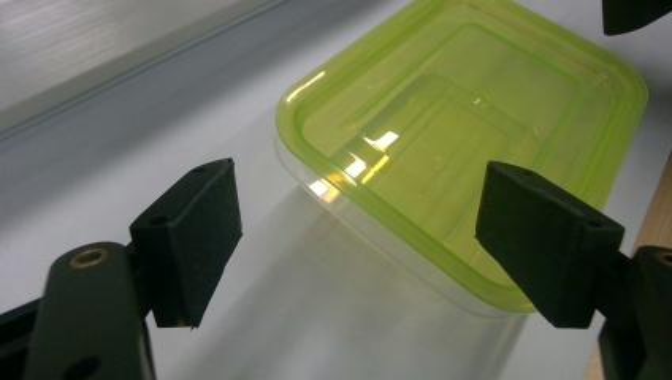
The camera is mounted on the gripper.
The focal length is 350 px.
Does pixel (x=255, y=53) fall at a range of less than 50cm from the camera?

Yes.

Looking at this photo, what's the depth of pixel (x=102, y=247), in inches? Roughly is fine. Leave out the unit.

3

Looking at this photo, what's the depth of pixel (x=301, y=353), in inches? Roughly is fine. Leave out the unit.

5

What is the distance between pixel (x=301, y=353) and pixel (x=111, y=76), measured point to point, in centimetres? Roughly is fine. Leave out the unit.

16

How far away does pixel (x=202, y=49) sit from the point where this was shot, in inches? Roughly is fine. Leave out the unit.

8

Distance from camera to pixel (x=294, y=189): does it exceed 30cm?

No.

